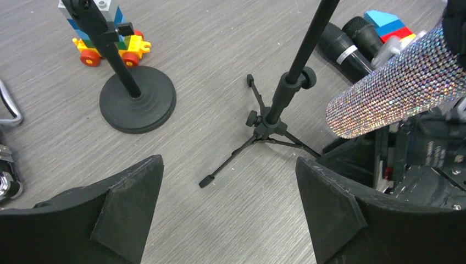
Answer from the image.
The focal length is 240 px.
**Question:** Suppose the robot wants the black microphone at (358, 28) dead centre in its view. Should it rotate the camera right or left?
**Answer:** Right.

**Question:** Suppose a sheet of paper hides the photo's left half. Would most of the black microphone be hidden?
**Answer:** No.

